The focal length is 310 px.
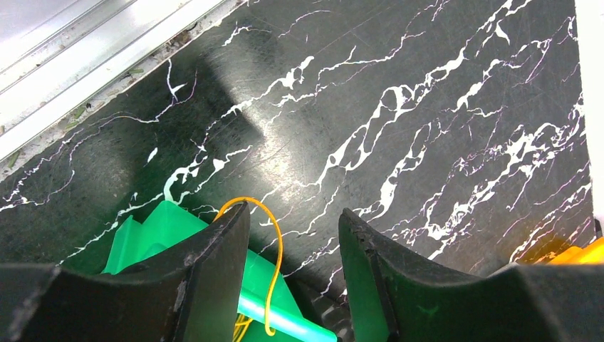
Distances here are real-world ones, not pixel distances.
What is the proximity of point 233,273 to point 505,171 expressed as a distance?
0.302m

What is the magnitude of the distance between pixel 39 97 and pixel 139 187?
67 mm

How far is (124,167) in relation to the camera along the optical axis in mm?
179

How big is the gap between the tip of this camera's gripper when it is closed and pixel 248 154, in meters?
0.069

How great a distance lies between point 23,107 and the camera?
6.19 inches

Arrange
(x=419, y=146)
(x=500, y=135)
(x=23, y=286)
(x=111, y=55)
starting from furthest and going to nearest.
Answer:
(x=500, y=135), (x=419, y=146), (x=111, y=55), (x=23, y=286)

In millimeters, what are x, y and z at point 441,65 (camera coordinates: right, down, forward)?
(112, -84, 235)

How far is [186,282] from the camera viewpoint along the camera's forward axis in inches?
2.61

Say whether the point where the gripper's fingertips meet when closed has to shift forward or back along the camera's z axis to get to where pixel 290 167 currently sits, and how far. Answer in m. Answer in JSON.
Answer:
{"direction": "forward", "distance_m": 0.068}

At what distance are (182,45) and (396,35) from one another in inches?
5.60

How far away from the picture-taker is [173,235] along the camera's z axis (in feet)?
0.526

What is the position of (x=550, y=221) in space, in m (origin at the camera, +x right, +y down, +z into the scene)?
(0.306, 0.057, 0.366)

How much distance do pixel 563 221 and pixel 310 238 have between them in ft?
1.131

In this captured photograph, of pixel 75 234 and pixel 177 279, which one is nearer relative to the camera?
pixel 177 279

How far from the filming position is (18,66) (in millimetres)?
151

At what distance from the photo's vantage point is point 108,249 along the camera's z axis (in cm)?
19.2

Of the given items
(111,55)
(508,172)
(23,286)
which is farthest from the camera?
(508,172)

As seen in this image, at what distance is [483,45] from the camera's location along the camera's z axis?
0.799 ft

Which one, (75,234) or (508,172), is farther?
(508,172)

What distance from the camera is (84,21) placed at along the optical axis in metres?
0.152

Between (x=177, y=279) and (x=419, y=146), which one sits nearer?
(x=177, y=279)

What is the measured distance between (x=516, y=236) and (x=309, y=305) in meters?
0.264

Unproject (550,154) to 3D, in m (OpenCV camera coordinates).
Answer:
(0.270, -0.020, 0.323)

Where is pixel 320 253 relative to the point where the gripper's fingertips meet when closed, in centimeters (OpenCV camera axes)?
(2.2, 4.7, 10.4)

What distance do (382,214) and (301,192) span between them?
0.081 meters

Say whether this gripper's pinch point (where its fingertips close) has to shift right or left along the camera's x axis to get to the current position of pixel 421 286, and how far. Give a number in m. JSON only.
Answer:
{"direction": "right", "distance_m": 0.023}

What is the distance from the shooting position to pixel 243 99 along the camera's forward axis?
0.191 metres
